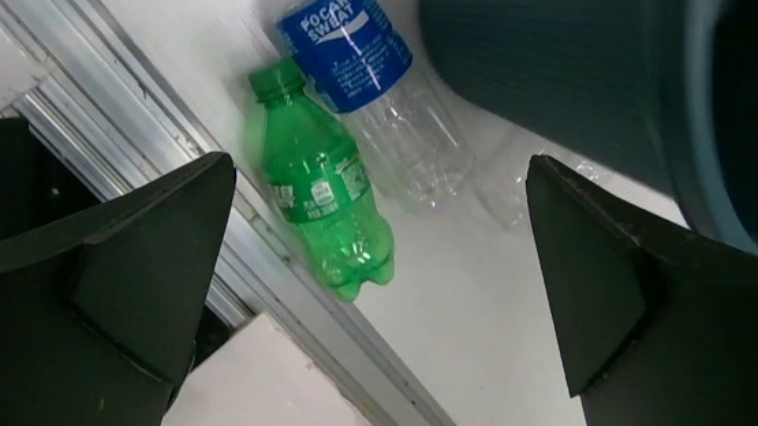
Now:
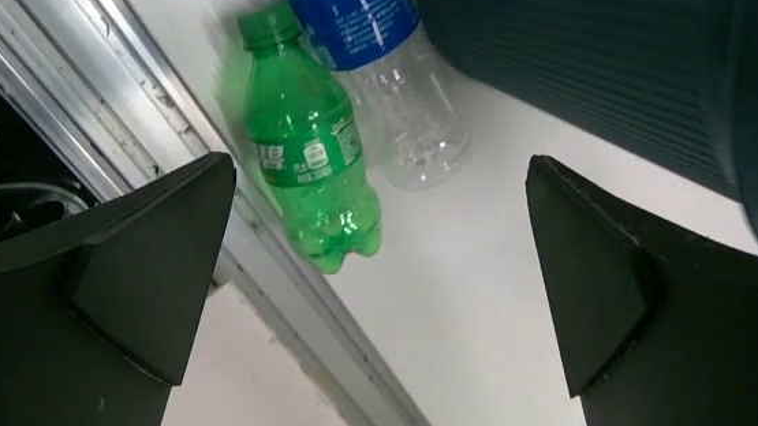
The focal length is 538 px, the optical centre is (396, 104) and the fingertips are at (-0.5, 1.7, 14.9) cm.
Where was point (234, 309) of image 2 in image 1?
[271, 337]
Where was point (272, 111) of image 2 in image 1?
[284, 155]
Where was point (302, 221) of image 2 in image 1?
[320, 254]
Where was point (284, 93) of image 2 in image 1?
[296, 138]
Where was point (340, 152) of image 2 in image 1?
[345, 188]
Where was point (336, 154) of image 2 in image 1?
[341, 191]
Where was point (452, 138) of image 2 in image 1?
[456, 165]
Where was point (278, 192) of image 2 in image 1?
[294, 228]
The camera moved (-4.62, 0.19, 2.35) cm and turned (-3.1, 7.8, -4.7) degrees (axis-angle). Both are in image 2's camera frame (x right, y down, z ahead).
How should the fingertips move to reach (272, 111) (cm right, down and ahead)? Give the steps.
In image 1: (284, 155)
Lens distortion: small
Corrected for the turn = (284, 155) rotated by (3.1, -7.8, 4.7) degrees = (203, 114)
Shift in x = 203 - 272 = -69 px
Pixels from centre = 203 - 396 = -193 px
Depth = (focal length · move right - pixels from centre · move ahead) / shift = (538 · (-4.62) - (-193) · 2.35) / (-69) = (-2485.56 - (-453.55)) / (-69) = -2032.01 / (-69) = 29.4 cm
Right of the camera = (x - centre x) · depth / focal length = (272 - 396) · 29.4 / 538 = -6.8 cm
Down from the camera = (y - centre y) · depth / focal length = (111 - 104) · 29.4 / 538 = 0.4 cm
Offset = (right, down, depth) - fingertips = (-6.8, 0.4, 29.4) - (-0.5, 1.7, 14.9) = (-6.3, -1.3, 14.5) cm
Would the fingertips close on that exact spot? no
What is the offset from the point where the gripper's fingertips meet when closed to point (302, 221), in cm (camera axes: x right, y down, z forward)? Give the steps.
In image 1: (320, 254)
Lens distortion: small
Corrected for the turn = (320, 254) rotated by (3.1, -7.8, 4.7) degrees = (234, 217)
Shift in x = 234 - 302 = -68 px
Pixels from centre = 234 - 396 = -162 px
Depth = (focal length · move right - pixels from centre · move ahead) / shift = (538 · (-4.62) - (-162) · 2.35) / (-68) = (-2485.56 - (-380.7)) / (-68) = -2104.86 / (-68) = 31.0 cm
Right of the camera = (x - centre x) · depth / focal length = (302 - 396) · 31.0 / 538 = -5.4 cm
Down from the camera = (y - centre y) · depth / focal length = (221 - 104) · 31.0 / 538 = 6.7 cm
Offset = (right, down, depth) - fingertips = (-5.4, 6.7, 31.0) - (-0.5, 1.7, 14.9) = (-4.9, 5.0, 16.1) cm
Would the fingertips close on that exact spot? no
